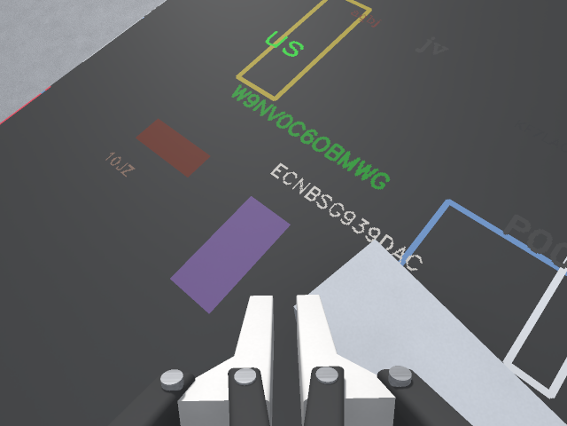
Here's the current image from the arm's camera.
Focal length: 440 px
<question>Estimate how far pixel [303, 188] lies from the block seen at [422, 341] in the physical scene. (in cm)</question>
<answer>7.9 cm</answer>
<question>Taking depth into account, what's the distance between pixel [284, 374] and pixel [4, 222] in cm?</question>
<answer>13.5 cm</answer>
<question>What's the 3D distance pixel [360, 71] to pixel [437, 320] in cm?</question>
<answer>12.9 cm</answer>
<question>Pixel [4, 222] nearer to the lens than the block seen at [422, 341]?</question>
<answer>no</answer>
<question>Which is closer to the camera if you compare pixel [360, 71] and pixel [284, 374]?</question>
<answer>pixel [284, 374]</answer>
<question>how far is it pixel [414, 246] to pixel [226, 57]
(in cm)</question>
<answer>13.4 cm</answer>
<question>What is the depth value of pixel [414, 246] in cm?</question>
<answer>17.0 cm</answer>
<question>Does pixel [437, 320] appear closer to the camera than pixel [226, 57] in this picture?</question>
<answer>yes</answer>
